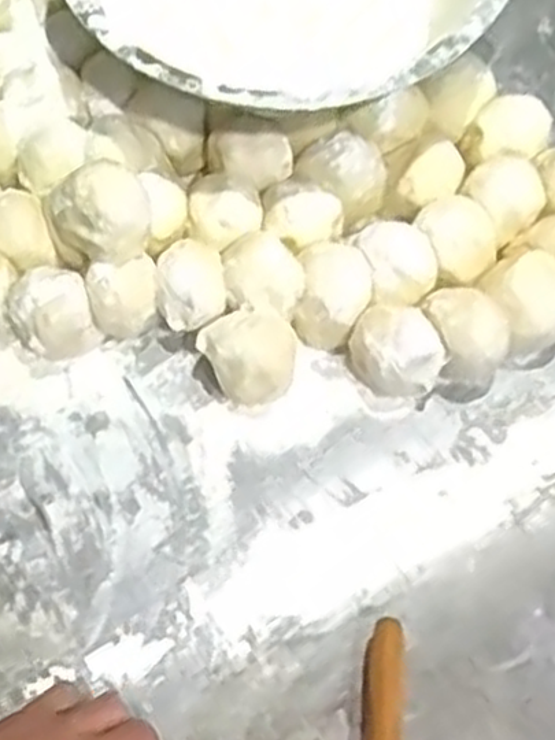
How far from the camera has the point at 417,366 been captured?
1.898ft

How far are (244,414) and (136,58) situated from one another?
0.724ft

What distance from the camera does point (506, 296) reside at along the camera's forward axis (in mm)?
597

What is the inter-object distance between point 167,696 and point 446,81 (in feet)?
1.41

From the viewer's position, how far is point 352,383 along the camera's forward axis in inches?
24.42

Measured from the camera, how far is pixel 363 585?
1.861 ft

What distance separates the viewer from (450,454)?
0.60 metres

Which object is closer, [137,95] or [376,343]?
[376,343]

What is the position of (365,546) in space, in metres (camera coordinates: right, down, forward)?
(0.051, 0.104, 0.578)

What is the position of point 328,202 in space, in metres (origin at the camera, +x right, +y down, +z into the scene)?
(0.031, -0.105, 0.617)

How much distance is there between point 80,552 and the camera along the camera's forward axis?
562mm

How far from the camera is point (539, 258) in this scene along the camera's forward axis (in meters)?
0.60

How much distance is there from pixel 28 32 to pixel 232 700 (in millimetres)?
456

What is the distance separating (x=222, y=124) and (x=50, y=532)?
0.29 m

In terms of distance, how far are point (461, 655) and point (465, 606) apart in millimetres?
28

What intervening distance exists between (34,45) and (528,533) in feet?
1.48

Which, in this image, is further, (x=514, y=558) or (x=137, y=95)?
(x=137, y=95)

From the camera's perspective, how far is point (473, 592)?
57.3 cm

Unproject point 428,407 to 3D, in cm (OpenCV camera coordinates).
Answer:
(9.3, 2.4, 61.4)

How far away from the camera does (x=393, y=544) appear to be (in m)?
0.58
